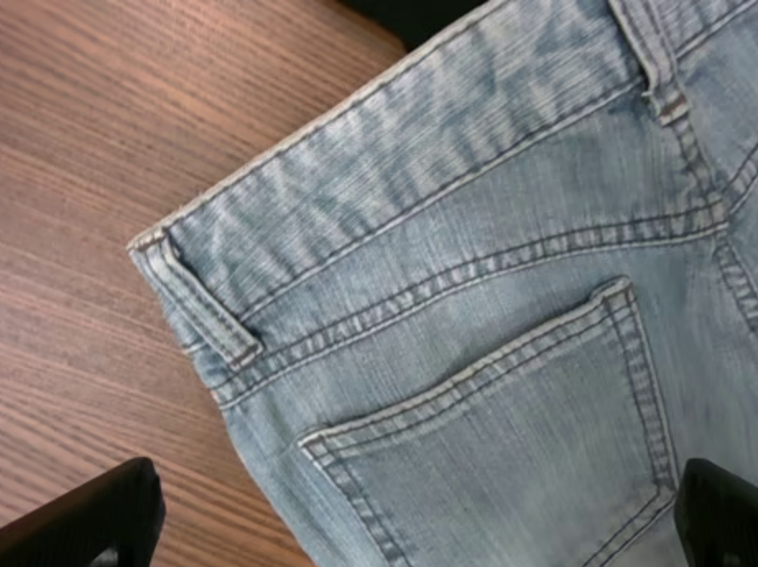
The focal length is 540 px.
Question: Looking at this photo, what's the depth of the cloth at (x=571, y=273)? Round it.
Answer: 0.19 m

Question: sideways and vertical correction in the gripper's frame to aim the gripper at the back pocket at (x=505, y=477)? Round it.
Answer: 0.03 m right / 0.09 m down

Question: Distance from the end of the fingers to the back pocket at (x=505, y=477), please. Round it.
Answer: 0.13 m

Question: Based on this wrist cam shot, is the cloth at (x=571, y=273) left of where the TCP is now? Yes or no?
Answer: no

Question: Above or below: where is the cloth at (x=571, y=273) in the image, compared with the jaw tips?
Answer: above

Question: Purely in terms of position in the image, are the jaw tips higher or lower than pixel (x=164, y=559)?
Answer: higher

